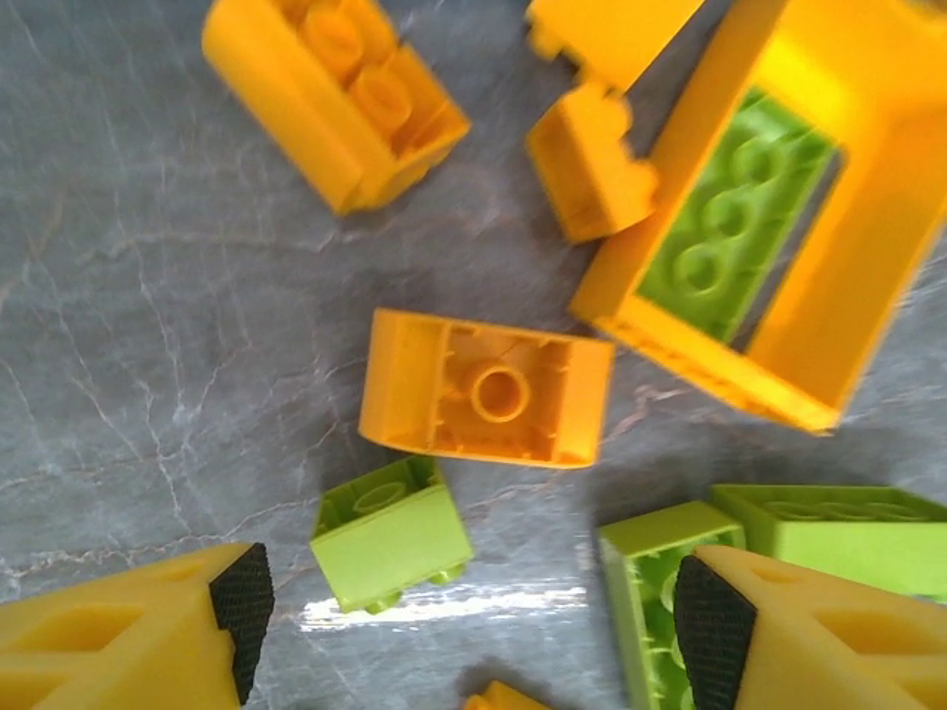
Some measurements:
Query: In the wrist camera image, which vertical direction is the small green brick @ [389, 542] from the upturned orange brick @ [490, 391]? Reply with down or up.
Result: Down.
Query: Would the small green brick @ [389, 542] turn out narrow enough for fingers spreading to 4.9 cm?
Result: Yes.
